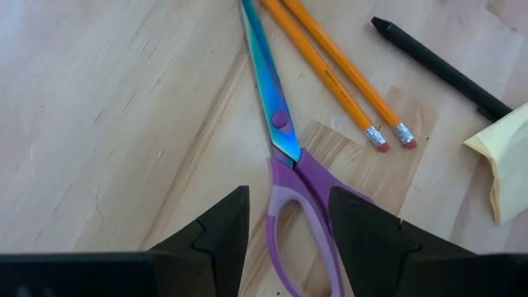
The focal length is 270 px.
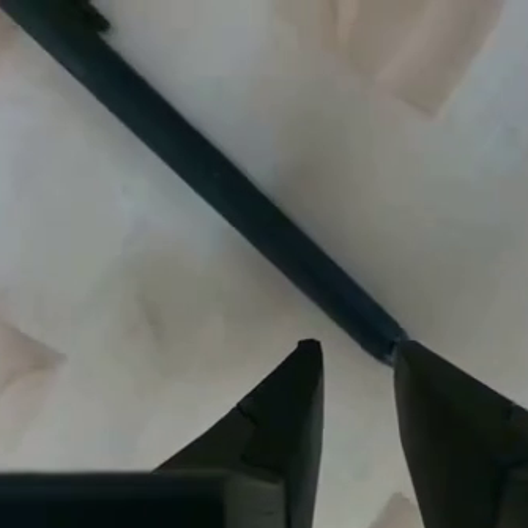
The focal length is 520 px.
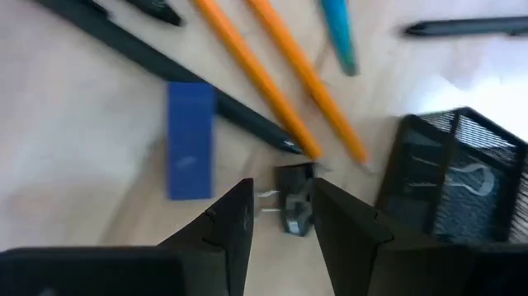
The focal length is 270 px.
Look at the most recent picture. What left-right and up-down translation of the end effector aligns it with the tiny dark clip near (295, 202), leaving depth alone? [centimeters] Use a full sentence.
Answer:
Depth aside, aligning with the tiny dark clip near (295, 202) needs a move of 0.4 cm right and 1.4 cm down.
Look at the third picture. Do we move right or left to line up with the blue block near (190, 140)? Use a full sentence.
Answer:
The blue block near (190, 140) lies to the gripper's left.
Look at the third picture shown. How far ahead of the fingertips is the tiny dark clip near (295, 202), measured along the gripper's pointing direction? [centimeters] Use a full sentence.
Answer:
The approach-axis offset between the TCP and the tiny dark clip near (295, 202) is 1.6 cm.
